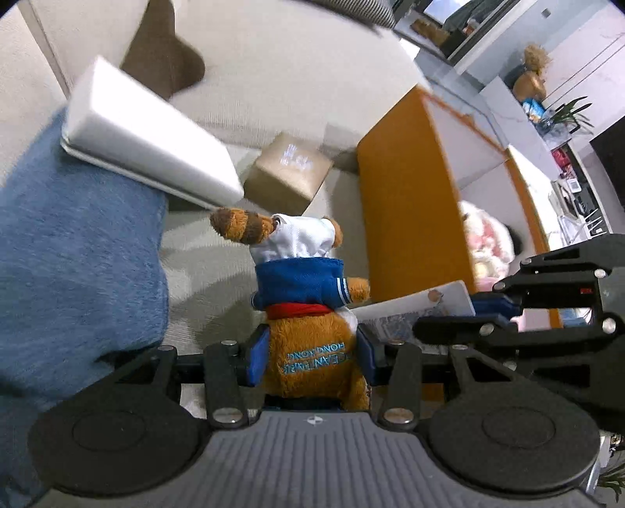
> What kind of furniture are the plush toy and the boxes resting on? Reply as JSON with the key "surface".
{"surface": "sofa"}
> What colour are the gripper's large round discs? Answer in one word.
Black
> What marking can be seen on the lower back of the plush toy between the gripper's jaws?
It has blue embroidered lettering on its brown fur.
> In this picture, how far from the camera is the spot at pixel (x=309, y=313)? Use a full sentence.
From the viewpoint of this photo, the spot at pixel (x=309, y=313) is 5.0 in away.
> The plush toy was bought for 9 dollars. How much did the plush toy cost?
9 dollars
